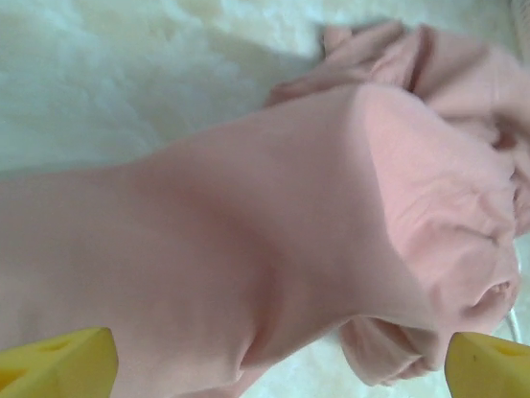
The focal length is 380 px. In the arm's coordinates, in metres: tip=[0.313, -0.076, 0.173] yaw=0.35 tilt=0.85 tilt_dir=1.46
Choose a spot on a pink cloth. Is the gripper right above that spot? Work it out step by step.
Pink cloth: pixel (356, 205)
Spot straight below the gripper: (161, 330)
Error right in the image ~ 0.066 m
Error up in the image ~ 0.060 m
Image right, in the arm's axes = (cos(yaw), sin(yaw)) = (cos(0.35), sin(0.35)) = (0.939, 0.343)
Image up, in the arm's axes = (-sin(yaw), cos(yaw)) = (-0.343, 0.939)
Move = error right * image right + error up * image up = 0.066 * (0.939, 0.343) + 0.060 * (-0.343, 0.939) = (0.041, 0.079) m
Goal = tip + move = (0.313, -0.076) + (0.041, 0.079) = (0.354, 0.003) m
Distance to move = sqrt(0.041**2 + 0.079**2) = 0.089 m
Lined up (within 0.02 m)? 0.089 >= 0.02, so no
